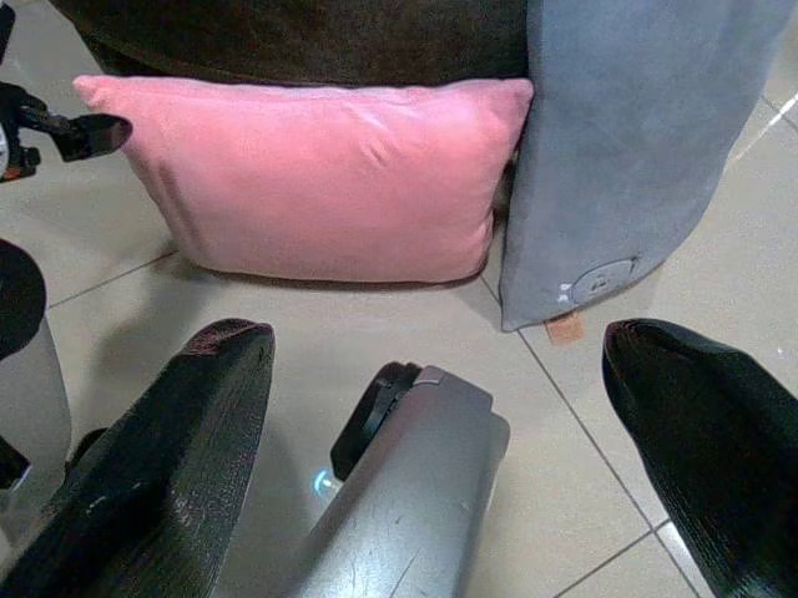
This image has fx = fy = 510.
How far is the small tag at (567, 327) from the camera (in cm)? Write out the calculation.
Physical size ≈ 4.4 cm
Opposite edges: (549, 335), (581, 323)
Size in pixels = √((581 - 549)² + (335 - 323)²) = 34 px
Distance = focal length × physical size / size in pixels = 510 × 4.4 / 34 = 66.0 cm
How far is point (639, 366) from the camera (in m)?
0.089
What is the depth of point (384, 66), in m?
0.454
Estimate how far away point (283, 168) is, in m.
0.448
